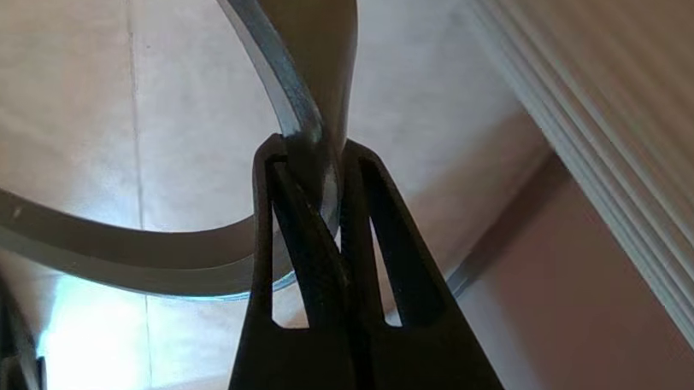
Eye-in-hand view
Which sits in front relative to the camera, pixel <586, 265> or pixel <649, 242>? Pixel <649, 242>.
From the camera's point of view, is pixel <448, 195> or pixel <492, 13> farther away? Pixel <448, 195>.
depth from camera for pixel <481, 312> Around 39.4 inches.
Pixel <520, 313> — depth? Around 36.0 inches.
